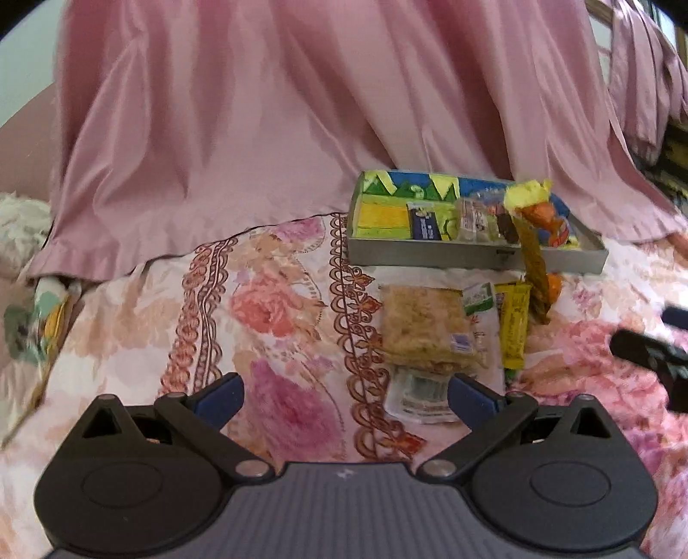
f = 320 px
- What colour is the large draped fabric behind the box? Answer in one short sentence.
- The draped fabric is pink.
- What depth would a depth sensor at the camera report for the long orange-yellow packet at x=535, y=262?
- about 28.1 cm
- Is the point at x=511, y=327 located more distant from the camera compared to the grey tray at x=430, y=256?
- no
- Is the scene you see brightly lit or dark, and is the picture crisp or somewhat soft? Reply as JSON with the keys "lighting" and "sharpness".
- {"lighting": "bright", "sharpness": "somewhat soft"}
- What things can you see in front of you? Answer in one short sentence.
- I can see my black gripper, a floral cloth, a shallow box holding packets, more packets lying in front of it, and a draped curtain-like fabric.
